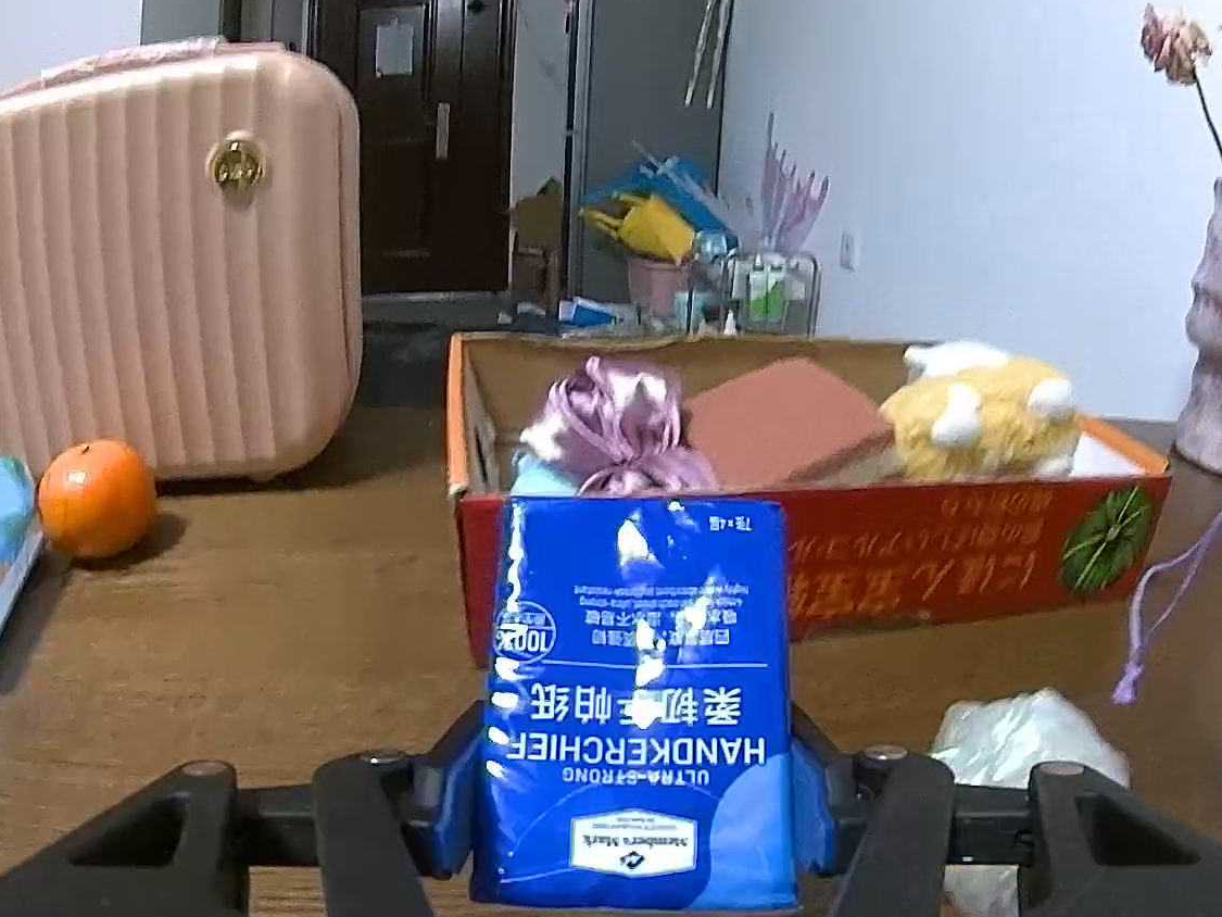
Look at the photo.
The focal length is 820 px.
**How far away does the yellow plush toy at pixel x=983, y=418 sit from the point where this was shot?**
32.0 cm

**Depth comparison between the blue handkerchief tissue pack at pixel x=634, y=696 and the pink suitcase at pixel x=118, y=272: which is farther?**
the pink suitcase

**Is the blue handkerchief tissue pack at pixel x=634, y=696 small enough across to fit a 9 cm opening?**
yep

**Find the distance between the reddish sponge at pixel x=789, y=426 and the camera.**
32.5 cm

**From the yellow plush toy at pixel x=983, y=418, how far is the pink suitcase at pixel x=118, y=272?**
42.3 cm

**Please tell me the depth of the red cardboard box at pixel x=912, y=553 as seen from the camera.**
31.1 cm

